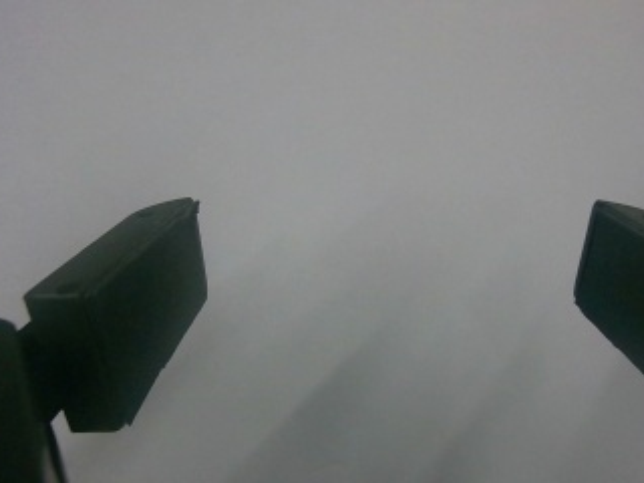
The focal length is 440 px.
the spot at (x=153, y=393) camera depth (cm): 13
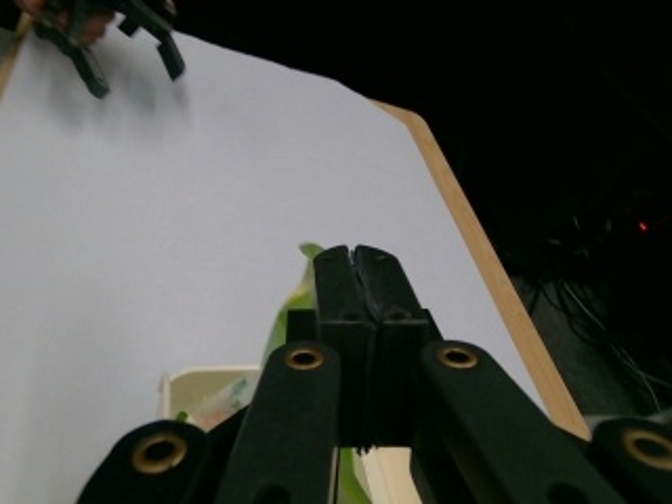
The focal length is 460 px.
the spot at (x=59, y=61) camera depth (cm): 45
